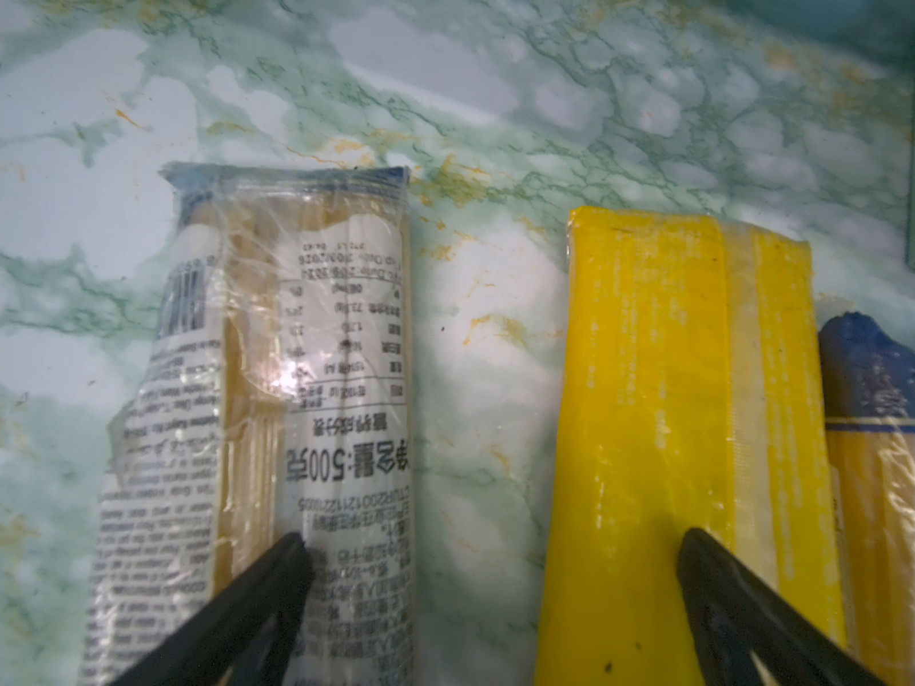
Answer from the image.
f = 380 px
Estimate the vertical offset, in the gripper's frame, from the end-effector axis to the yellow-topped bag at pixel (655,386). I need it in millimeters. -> Move 26 mm up.
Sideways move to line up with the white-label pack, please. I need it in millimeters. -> It's 49 mm left.
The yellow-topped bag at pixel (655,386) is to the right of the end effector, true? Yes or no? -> yes
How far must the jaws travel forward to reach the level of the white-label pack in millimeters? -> It's 16 mm.
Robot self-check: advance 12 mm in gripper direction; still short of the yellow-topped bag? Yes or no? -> yes
